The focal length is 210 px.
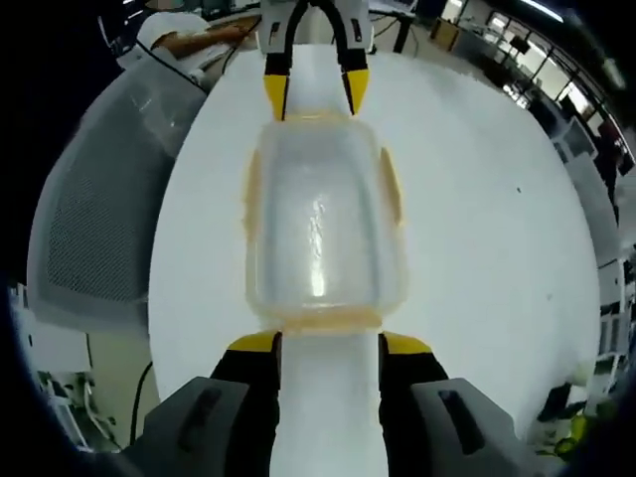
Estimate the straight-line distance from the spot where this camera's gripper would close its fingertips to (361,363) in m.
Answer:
0.080

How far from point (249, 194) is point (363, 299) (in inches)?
6.57

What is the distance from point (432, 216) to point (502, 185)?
191mm

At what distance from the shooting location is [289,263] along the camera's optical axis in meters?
0.202

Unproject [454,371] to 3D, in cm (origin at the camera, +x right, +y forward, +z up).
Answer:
(14.4, 17.0, -14.5)

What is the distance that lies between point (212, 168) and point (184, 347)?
8.69 inches

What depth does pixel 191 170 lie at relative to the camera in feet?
0.769

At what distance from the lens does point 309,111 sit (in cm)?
27.3

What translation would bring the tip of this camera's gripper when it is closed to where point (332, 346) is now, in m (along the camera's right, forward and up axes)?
(-0.006, 0.052, -0.042)

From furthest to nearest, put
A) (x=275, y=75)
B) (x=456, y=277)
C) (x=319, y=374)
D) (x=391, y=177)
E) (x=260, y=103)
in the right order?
(x=260, y=103) → (x=391, y=177) → (x=456, y=277) → (x=319, y=374) → (x=275, y=75)

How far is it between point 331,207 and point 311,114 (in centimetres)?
16.0

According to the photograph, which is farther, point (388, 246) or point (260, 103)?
point (260, 103)

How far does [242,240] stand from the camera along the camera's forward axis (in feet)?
0.679

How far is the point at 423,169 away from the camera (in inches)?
9.81

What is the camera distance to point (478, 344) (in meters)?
0.180

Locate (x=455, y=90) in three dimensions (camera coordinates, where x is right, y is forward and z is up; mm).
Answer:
(330, 357, 386)

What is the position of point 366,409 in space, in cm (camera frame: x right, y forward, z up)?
(4.0, 15.8, -16.8)

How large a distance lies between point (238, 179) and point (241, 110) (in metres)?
0.148

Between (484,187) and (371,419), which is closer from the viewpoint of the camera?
(371,419)

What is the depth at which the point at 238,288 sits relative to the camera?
19.2cm

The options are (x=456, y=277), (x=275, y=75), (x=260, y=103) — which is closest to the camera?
(x=275, y=75)

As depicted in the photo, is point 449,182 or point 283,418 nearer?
point 283,418

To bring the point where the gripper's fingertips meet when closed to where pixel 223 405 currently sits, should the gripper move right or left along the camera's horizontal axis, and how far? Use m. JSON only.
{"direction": "left", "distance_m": 0.042}

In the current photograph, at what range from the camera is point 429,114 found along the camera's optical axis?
0.972 feet

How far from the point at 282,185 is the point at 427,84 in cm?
42.7

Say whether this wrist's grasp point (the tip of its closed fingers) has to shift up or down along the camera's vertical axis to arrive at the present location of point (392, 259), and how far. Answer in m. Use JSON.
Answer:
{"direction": "up", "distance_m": 0.037}

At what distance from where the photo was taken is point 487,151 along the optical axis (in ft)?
0.928
